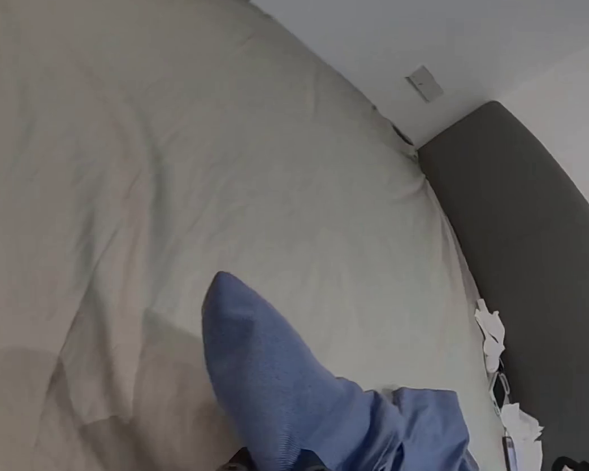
What's the camera depth reading for the surface at (x=452, y=125)?
Answer: 55.7 in
Give the 3D distance separating the surface at (x=142, y=211) and the surface at (x=187, y=273).
Answer: 2.4 in
Distance between the surface at (x=452, y=125) and the surface at (x=76, y=358) please
Answer: 65.6 in
So how much further back is the surface at (x=480, y=139) than the surface at (x=130, y=277), then?
Answer: 41.1 in
Say the depth of the surface at (x=76, y=358).
Answer: 5.7 in
Give me the range from the camera to the surface at (x=142, y=211).
Answer: 9.2 in
